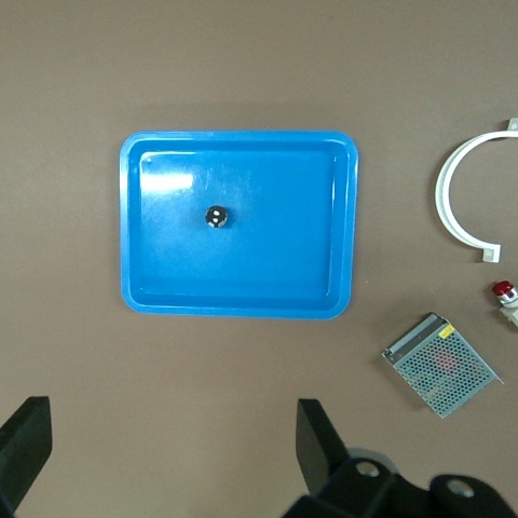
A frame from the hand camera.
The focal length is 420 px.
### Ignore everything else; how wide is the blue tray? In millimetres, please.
334 millimeters

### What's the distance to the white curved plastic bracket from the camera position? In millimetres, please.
560 millimeters

